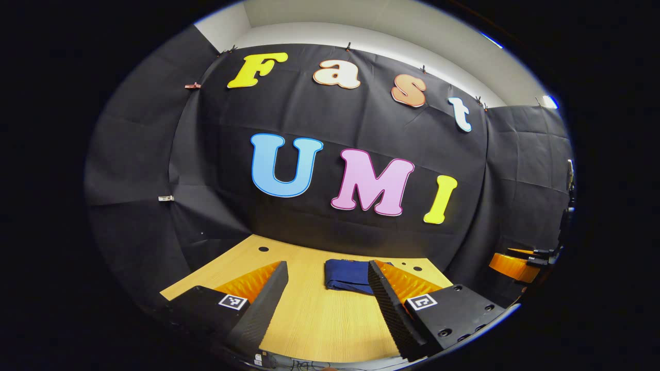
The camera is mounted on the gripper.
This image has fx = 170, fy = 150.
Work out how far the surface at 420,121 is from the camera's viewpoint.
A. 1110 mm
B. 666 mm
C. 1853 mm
B
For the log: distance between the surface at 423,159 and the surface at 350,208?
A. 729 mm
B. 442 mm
B
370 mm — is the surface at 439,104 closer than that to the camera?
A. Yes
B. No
B
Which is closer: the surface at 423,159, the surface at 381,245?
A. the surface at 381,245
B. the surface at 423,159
B
